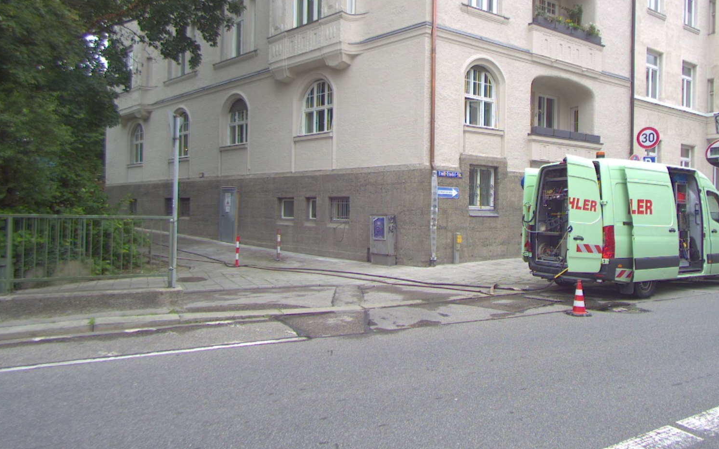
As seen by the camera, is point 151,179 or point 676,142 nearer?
point 676,142

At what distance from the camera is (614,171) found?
8.60 meters

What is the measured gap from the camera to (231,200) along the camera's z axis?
19659 millimetres

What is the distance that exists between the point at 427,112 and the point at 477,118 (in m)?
2.29

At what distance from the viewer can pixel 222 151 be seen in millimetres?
20493

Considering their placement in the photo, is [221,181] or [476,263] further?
[221,181]

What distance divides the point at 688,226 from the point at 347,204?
30.5 feet

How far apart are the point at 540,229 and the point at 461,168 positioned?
4542 mm

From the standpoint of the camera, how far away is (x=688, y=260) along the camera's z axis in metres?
9.99

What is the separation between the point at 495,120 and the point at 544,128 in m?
1.99

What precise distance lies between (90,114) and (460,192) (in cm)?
1091

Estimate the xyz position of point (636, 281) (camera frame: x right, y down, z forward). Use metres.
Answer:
(5.17, 1.02, 8.66)

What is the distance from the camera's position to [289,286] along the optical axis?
32.3ft

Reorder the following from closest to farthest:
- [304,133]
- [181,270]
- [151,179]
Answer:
[181,270], [304,133], [151,179]

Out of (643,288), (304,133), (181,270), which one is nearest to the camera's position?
(643,288)

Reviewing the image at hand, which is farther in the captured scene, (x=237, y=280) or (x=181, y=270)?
(x=181, y=270)

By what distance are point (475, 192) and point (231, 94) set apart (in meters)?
11.4

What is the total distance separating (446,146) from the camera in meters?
13.9

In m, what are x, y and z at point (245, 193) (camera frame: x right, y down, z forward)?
(-4.52, -1.20, 19.20)

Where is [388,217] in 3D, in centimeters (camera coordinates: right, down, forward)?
(87, -21, 1381)

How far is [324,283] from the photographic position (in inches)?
404

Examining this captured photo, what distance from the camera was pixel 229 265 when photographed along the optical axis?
13.7 meters

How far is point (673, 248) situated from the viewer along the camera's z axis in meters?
9.64
